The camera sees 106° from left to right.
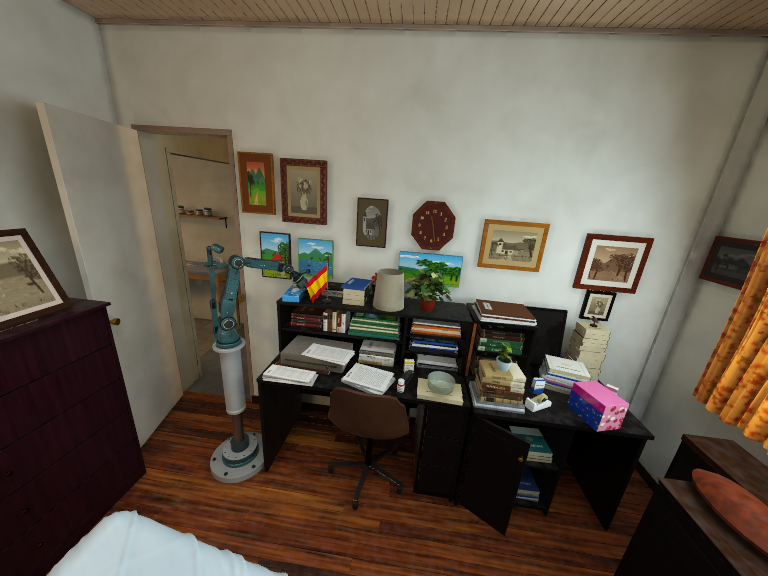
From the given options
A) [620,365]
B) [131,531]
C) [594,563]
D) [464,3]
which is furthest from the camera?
[620,365]

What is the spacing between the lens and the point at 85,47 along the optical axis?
177.2 cm

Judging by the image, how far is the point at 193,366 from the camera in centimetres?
277.6

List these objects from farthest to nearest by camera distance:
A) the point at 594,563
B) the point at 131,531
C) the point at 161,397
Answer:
the point at 161,397, the point at 594,563, the point at 131,531

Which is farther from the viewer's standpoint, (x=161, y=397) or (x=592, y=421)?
(x=161, y=397)

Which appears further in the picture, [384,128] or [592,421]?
[384,128]

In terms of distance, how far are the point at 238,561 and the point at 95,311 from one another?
1404 millimetres

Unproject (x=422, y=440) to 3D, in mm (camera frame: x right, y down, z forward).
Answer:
(234, 928, 1757)

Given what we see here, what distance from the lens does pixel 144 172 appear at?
2079 mm

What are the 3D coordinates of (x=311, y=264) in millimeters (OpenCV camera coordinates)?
(-532, -173, 2121)

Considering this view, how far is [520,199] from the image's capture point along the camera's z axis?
1.85 m

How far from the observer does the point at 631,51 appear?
5.146 feet

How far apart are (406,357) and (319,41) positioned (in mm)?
2067

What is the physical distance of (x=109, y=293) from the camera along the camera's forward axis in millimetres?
1756

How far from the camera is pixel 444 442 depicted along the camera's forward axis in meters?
1.72

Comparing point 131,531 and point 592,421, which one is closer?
point 131,531

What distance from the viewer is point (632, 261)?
186.5cm

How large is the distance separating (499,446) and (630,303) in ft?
4.47

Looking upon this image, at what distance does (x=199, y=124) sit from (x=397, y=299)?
69.62 inches

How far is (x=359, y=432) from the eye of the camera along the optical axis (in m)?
1.67

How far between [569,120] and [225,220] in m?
3.64

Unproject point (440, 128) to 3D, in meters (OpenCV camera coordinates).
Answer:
(0.349, -0.984, 1.782)

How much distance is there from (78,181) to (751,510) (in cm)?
323.4
